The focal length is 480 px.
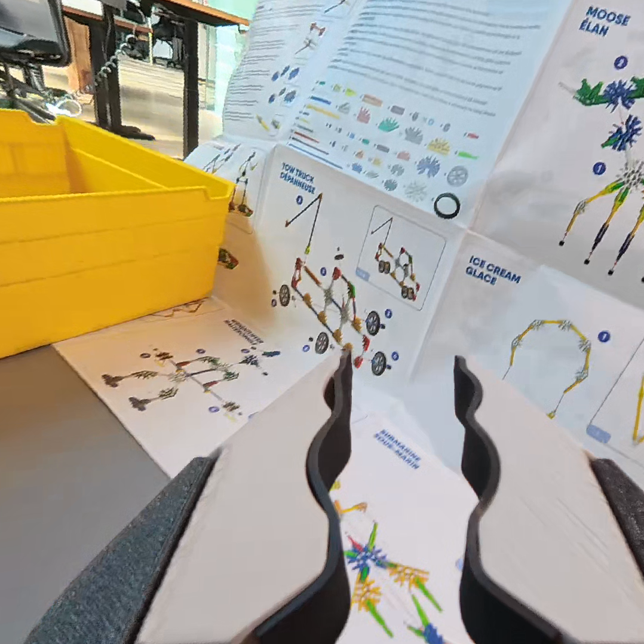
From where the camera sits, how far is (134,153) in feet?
1.661

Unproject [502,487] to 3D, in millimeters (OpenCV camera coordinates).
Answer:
(33, 30, 79)

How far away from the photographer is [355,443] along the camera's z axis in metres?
0.319

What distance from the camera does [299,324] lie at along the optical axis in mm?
422

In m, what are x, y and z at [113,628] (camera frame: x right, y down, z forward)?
(-0.027, 0.042, 0.064)

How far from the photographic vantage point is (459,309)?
12.45 inches

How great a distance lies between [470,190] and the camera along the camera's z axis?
0.308 meters

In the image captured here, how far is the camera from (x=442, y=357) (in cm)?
32.3

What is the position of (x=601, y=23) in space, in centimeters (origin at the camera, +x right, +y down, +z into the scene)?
(15.5, -15.7, 27.0)

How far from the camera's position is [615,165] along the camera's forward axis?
0.258 meters

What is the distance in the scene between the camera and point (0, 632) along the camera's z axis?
191 mm

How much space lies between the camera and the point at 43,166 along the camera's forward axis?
21.27 inches

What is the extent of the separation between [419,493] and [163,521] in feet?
0.761
